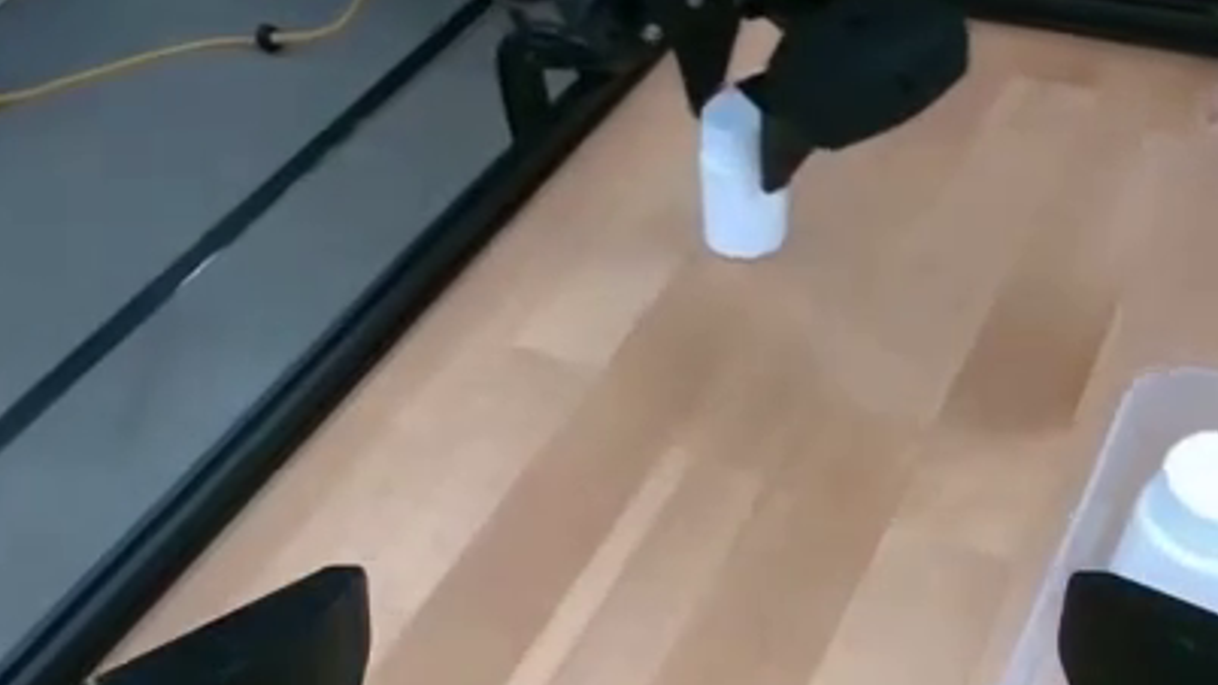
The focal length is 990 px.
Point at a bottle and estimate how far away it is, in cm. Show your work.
Pixel: (746, 210)
Opposite edges: (743, 95), (743, 256)
Apparent size = 256 − 95 = 161 px
True size ≈ 7.5 cm
Distance from the camera = focal length × true size ÷ apparent size = 990 × 7.5 ÷ 161 = 46.1 cm
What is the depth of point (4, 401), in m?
1.81
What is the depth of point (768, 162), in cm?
40.9
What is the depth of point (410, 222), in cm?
201.6
